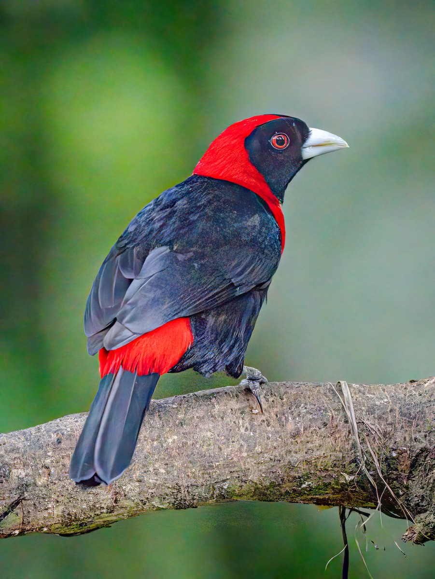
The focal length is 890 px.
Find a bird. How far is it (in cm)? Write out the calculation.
Location: (188, 282)
Endpoints: (72, 478), (287, 117)
Span in the image = √((287 − 72)² + (478 − 117)²) = 420 px
Real span ≈ 16.5 cm
Depth = focal length × real span / span in the image = 890 × 16.5 / 420 = 35.0 cm
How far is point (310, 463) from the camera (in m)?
0.333
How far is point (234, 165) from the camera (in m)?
0.400
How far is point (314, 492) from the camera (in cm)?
33.7
